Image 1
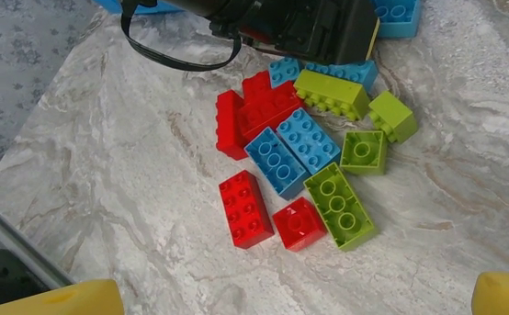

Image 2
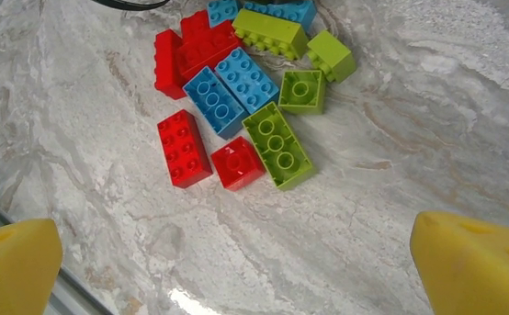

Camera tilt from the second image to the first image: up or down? Up.
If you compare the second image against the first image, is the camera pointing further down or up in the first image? Up.
